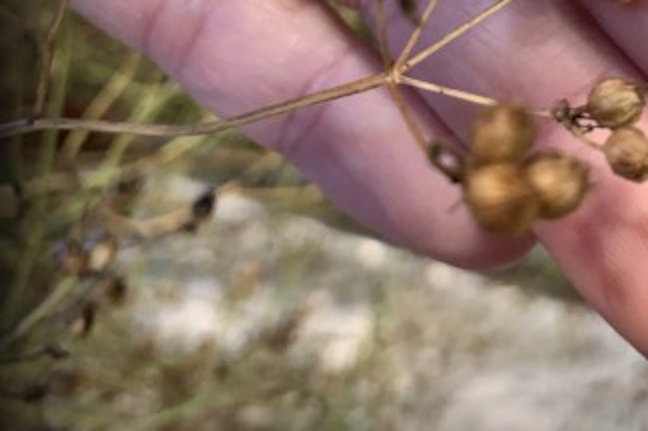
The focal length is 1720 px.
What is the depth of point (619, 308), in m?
0.180
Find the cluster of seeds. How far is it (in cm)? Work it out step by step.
Pixel: (517, 172)
Endpoints: (473, 122), (559, 216)
Apparent size = sqrt((559 - 473)**2 + (216 - 122)**2) = 127 px
Real size ~ 1.0 cm
Depth = focal length * real size / apparent size = 1720 * 1.0 / 127 = 13.5 cm
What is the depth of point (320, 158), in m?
0.195
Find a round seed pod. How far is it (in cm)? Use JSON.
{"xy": [501, 196], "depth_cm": 13.7}
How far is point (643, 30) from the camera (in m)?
0.169
